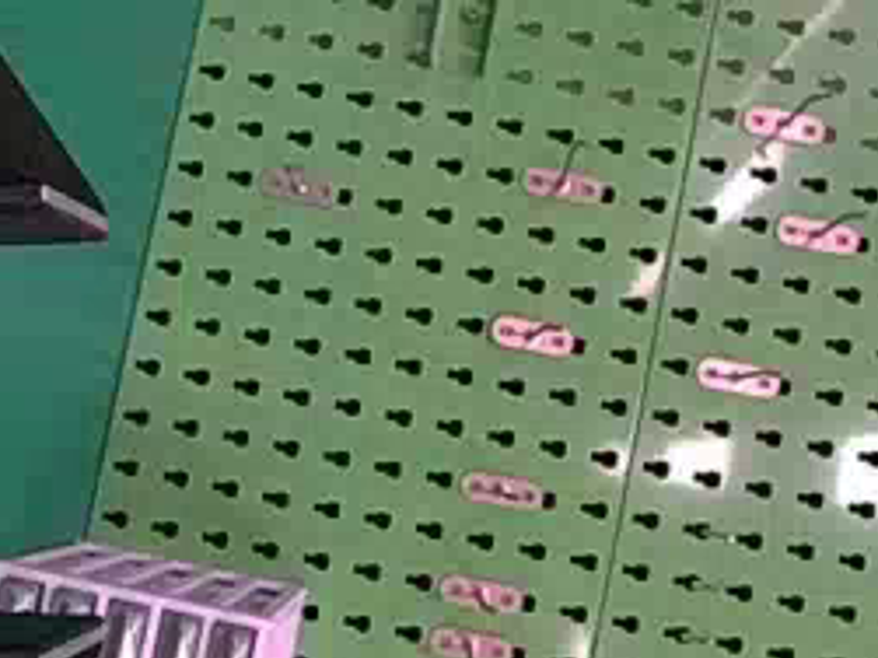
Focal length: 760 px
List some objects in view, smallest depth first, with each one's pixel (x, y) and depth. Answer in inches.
- pink pegboard hook: [463, 589], 28.1 in
- pink pegboard hook: [837, 236], 28.1 in
- pink pegboard hook: [715, 372], 28.2 in
- pink pegboard hook: [522, 334], 28.3 in
- pink pegboard hook: [480, 488], 28.3 in
- pink pegboard hook: [767, 124], 28.4 in
- pink pegboard hook: [564, 183], 28.6 in
- pink pegboard hook: [281, 183], 28.8 in

